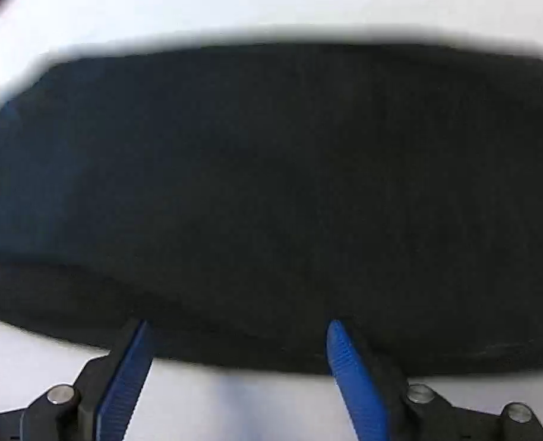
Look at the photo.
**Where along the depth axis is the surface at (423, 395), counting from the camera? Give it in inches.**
Around 3.0 in.

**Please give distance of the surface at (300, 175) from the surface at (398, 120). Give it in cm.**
Around 6.2 cm.

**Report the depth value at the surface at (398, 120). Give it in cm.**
Maybe 18.3 cm.

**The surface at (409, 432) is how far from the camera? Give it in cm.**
Maybe 6.7 cm.

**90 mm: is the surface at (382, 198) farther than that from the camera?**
yes

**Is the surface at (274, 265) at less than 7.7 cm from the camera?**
no

